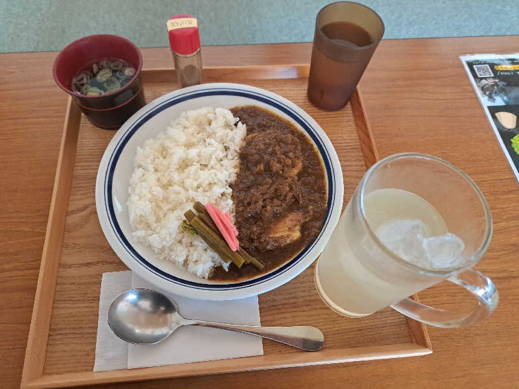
Question: Which is nearest the camera out of the clear glass mug and the white paper napkin?
Answer: The clear glass mug

Question: Need the bigger of the white paper napkin and the metal spoon.
Answer: The metal spoon

Question: Please work out how wide the clear glass mug is.
Answer: Approximately 141 mm

Question: Which one is more in the foreground, the metal spoon or the pepper shaker?
Answer: The metal spoon

Question: how far is it the pepper shaker @ (185, 48) to the metal spoon @ (166, 318)
Answer: Approximately 288 mm

